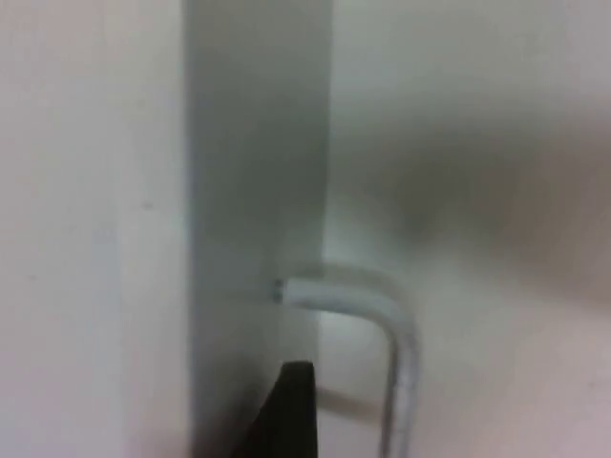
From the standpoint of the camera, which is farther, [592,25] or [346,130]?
[346,130]

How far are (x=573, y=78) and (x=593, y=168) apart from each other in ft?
0.06

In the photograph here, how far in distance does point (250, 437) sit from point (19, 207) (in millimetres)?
140

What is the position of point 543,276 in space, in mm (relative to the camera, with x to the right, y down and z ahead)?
(52, 8, 130)

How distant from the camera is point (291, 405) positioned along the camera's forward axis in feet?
0.32

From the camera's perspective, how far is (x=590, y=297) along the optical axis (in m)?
0.13

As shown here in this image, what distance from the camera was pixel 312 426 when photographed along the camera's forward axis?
0.10m

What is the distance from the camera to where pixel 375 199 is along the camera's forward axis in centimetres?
14.1

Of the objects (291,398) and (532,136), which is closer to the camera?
(291,398)

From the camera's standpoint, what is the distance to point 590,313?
12.8cm

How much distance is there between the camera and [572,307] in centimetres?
12.9

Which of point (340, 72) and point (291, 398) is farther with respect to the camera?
point (340, 72)

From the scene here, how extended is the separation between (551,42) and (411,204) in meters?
0.04

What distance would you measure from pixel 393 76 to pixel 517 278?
0.05 meters

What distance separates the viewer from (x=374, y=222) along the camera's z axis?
0.466 feet

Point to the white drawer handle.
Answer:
(396, 329)

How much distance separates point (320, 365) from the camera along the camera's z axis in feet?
0.51

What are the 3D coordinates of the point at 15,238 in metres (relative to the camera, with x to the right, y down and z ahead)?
(-0.097, -0.001, 0.196)
